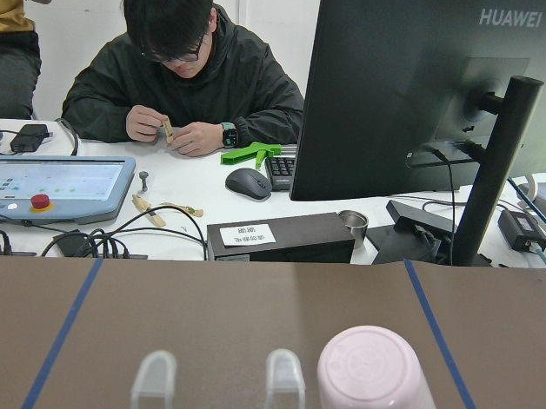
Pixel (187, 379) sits 0.377 meters from the camera.
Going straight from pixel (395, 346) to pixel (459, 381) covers 0.220 meters.
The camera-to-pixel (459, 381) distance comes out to 0.396 meters.
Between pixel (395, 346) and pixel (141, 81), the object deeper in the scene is pixel (141, 81).
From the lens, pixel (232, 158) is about 0.965 meters away.
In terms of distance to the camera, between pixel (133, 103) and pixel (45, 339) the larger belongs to pixel (133, 103).
